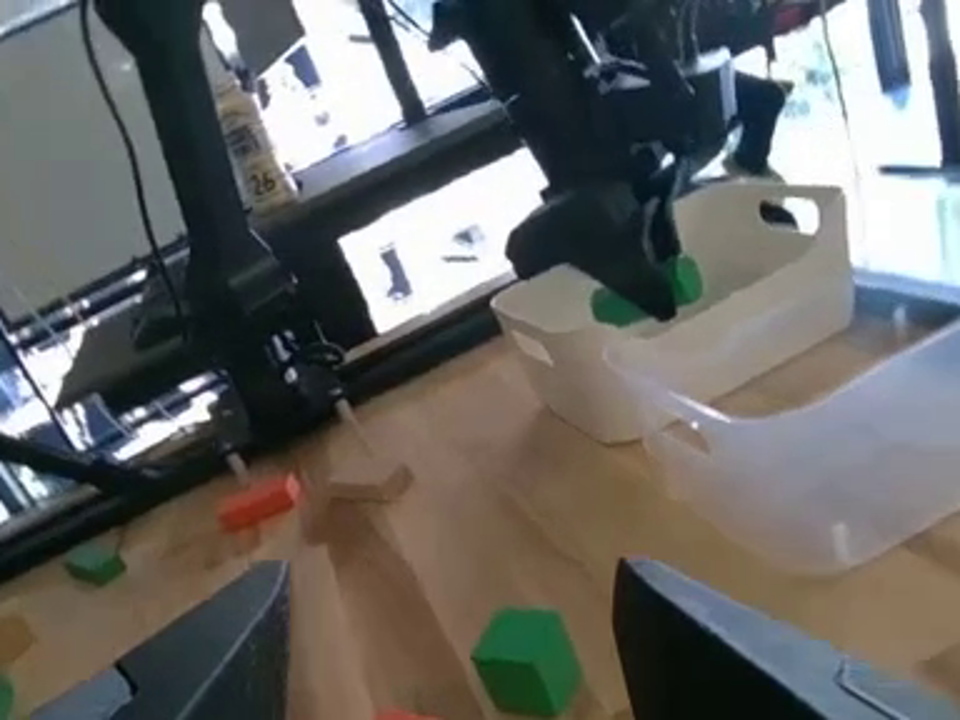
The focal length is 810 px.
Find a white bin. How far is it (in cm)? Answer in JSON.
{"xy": [751, 246], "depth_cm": 57.1}
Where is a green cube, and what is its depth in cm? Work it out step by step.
Location: (528, 666)
Edges: (502, 610), (554, 715)
Apparent size = sqrt((554 - 502)^2 + (715 - 610)^2) = 117 px
Real size ≈ 4.6 cm
Depth = focal length * real size / apparent size = 810 * 4.6 / 117 = 31.8 cm
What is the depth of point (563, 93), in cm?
44.0
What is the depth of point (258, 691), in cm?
8.5
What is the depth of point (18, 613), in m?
0.609
